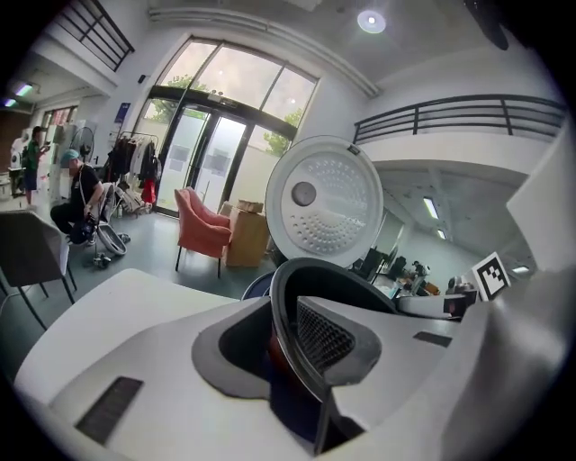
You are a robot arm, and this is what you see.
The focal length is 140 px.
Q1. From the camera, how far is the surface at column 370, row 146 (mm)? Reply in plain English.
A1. From the viewpoint of this photo, the surface at column 370, row 146 is 2126 mm away.

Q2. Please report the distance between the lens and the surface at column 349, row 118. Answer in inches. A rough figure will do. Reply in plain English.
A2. The surface at column 349, row 118 sits 103 in from the camera.

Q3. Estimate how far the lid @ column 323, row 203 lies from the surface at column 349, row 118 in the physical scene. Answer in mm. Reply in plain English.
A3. Straight-line distance, the surface at column 349, row 118 to the lid @ column 323, row 203: 3923 mm.

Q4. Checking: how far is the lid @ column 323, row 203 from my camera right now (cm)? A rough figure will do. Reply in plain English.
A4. Measured from the camera, the lid @ column 323, row 203 is 26 cm away.

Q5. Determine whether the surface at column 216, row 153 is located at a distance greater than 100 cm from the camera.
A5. yes

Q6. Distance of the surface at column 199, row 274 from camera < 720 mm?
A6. no

